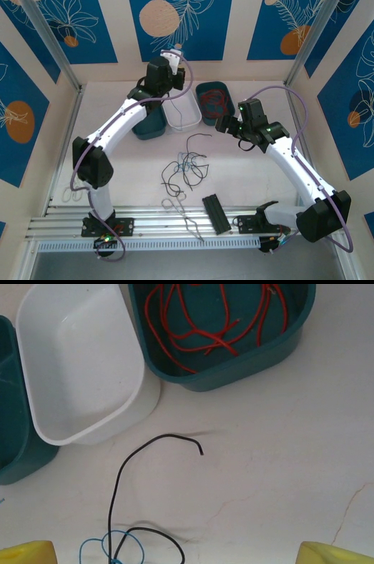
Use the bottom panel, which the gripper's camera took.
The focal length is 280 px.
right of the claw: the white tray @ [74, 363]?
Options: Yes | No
No
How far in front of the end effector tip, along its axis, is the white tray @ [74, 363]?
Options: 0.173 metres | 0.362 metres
0.362 metres
